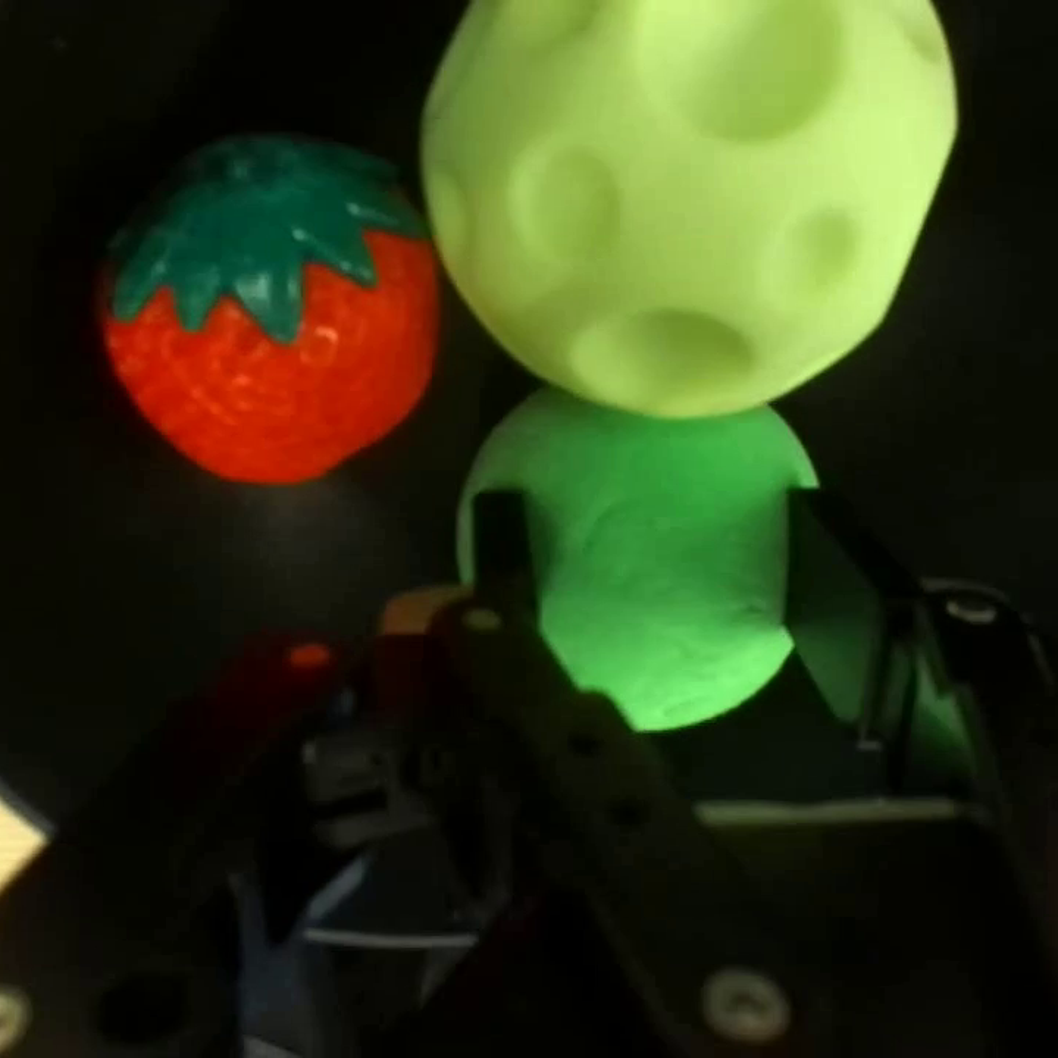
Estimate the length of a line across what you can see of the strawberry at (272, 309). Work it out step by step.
True size ~ 4.4 cm
Edges: (102, 309), (438, 309)
Apparent size = 438 - 102 = 336 px
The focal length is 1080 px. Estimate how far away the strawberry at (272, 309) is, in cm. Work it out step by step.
Depth = focal length * true size / apparent size = 1080 * 4.4 / 336 = 14.1 cm
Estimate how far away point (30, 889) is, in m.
0.085
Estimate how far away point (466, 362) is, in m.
0.187
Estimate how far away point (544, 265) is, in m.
0.123
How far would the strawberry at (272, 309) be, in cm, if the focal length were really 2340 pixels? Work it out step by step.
Depth = focal length * true size / apparent size = 2340 * 4.4 / 336 = 30.6 cm
